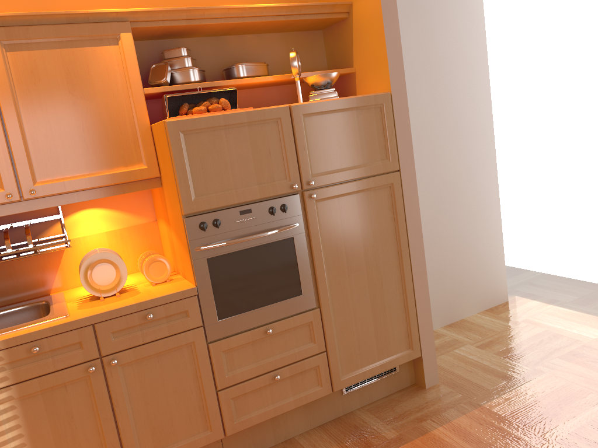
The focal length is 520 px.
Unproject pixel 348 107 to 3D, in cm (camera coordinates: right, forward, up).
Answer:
(25, 260, 58)

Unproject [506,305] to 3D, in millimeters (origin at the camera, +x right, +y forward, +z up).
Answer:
(1617, 4045, -636)

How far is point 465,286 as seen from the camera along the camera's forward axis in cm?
390

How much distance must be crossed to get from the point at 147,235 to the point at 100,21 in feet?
3.55

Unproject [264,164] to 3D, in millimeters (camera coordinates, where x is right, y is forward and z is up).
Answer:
(-163, 2427, 281)

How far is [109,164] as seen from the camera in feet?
7.77

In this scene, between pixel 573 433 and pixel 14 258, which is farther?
pixel 573 433

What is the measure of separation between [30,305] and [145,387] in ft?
2.28

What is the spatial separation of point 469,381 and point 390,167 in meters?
1.35

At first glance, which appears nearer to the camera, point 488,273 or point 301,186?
point 301,186

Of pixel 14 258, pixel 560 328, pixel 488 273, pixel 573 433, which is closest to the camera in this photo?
pixel 14 258

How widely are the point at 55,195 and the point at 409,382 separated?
2.17 meters

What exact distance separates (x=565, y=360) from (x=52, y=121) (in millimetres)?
3052

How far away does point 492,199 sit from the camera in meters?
3.94

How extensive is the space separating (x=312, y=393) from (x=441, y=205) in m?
1.75

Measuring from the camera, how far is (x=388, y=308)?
284 centimetres

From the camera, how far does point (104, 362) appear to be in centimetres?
217

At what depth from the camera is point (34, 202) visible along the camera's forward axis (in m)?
2.26

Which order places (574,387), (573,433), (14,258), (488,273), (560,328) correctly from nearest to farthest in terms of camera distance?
(14,258), (573,433), (574,387), (560,328), (488,273)

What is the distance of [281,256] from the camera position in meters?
2.51

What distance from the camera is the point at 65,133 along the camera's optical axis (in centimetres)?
227

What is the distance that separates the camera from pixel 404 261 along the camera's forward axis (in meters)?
2.85

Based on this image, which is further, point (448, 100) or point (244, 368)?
point (448, 100)
